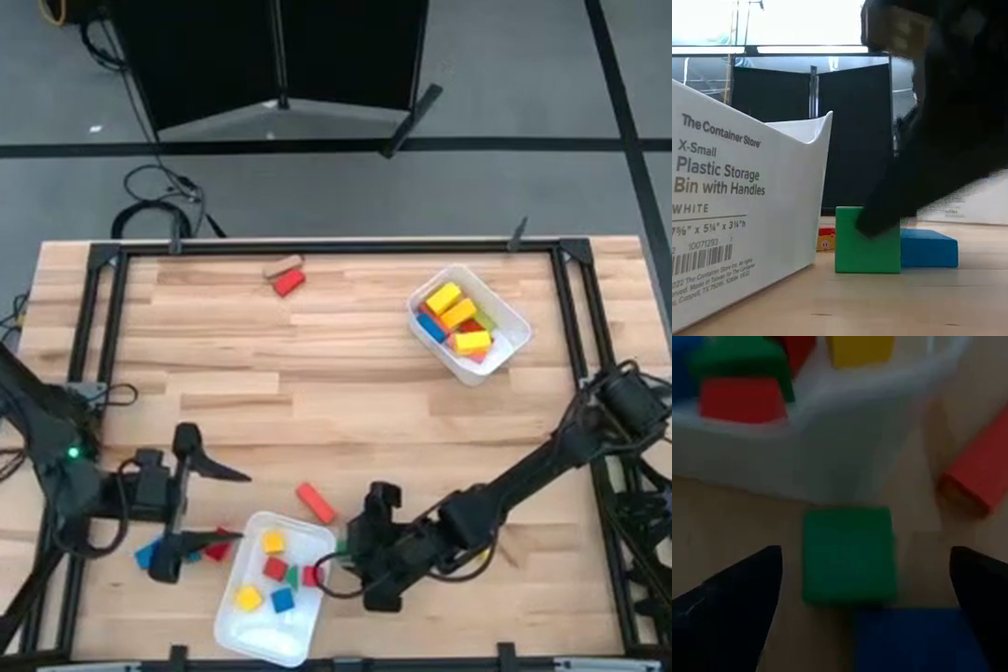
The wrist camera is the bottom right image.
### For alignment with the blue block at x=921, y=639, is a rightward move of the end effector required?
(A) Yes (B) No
(A)

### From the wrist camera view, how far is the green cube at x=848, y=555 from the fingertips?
0.5 in

